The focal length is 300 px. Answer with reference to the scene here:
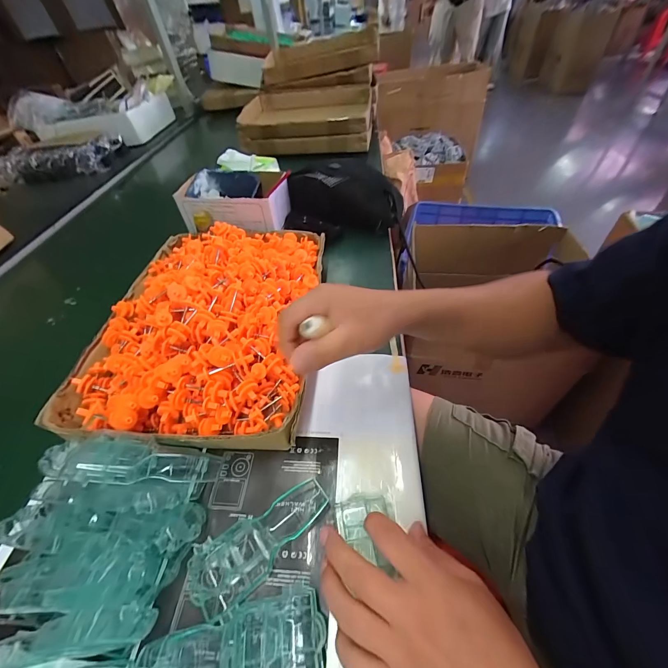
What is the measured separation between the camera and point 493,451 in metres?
0.422

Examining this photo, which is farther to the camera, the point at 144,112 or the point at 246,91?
the point at 246,91

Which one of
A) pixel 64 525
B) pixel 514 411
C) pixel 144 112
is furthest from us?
pixel 144 112

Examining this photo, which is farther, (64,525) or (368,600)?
(64,525)

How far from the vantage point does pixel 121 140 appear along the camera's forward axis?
0.985 metres

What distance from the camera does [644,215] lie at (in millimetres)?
754

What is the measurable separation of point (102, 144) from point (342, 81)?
767 mm

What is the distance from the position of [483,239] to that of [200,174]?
807 millimetres

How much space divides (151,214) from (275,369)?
3.522 ft

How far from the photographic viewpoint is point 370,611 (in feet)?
0.679

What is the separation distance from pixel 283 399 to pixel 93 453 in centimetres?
17.5

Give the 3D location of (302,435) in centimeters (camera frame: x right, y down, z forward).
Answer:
(-3.5, 11.3, 33.9)

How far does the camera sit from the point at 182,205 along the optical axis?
0.545m

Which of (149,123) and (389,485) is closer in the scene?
(389,485)

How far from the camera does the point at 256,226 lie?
558mm

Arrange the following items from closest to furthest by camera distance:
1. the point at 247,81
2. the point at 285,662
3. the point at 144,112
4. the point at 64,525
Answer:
the point at 285,662, the point at 64,525, the point at 144,112, the point at 247,81

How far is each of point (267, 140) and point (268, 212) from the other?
442mm

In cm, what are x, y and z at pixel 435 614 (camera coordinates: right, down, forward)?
(6.4, 17.7, 19.2)

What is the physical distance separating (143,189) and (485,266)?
4.033ft

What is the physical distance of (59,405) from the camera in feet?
1.104

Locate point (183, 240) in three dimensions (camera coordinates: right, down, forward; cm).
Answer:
(-26.2, -16.2, 52.8)

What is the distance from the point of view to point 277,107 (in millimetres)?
979

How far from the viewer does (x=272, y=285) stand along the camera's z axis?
40.7 centimetres
